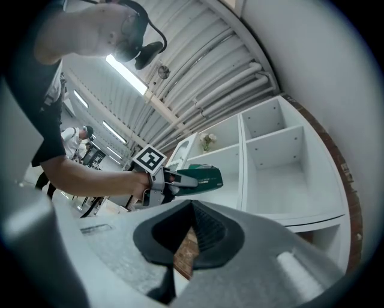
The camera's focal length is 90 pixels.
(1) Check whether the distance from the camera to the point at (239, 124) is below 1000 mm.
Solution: yep
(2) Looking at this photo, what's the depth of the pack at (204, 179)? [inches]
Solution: about 11.3 in
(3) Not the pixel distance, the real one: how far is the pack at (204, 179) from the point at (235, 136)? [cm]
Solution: about 60.7 cm
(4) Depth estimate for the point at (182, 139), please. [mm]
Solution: about 2022 mm
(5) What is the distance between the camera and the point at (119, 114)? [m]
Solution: about 2.466 m
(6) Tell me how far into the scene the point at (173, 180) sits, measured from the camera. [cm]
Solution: about 23.6 cm
